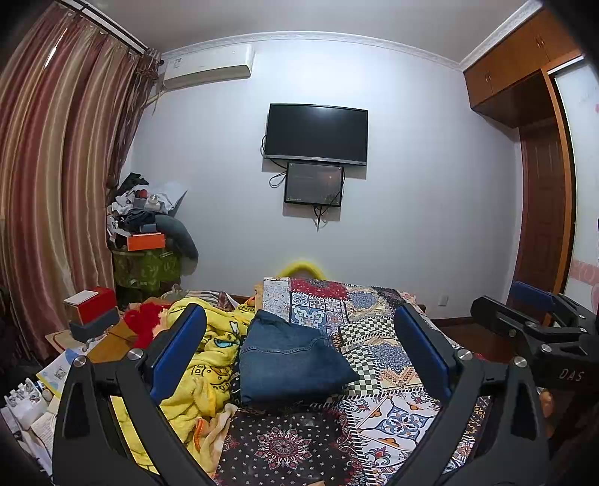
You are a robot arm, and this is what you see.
<question>Distance of the TV at [316, 135] from the lens? [meters] Answer in a sentence.</question>
<answer>Seen from the camera, the TV at [316, 135] lies at a depth of 1.50 m.</answer>
<question>Does the photo show a patchwork bedspread?</question>
<answer>yes</answer>
<question>Is a yellow cartoon blanket visible?</question>
<answer>yes</answer>
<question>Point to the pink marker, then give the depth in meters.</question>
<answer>I don't see any pink marker in this image.</answer>
<question>what depth is the point at [226, 158] at
[meters] Answer in a sentence.</question>
<answer>The camera sees the point at [226, 158] at a depth of 1.62 m.</answer>
